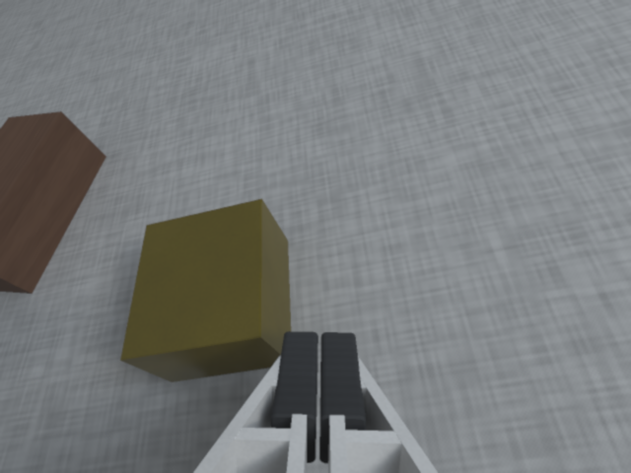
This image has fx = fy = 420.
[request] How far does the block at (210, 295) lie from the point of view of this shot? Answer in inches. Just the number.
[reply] 6
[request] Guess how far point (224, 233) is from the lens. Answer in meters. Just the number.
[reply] 0.16
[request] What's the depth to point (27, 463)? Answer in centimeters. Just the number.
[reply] 17
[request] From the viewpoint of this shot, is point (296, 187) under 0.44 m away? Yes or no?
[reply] yes
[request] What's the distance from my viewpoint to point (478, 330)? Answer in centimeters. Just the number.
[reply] 15
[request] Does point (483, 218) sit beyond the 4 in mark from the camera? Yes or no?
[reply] yes
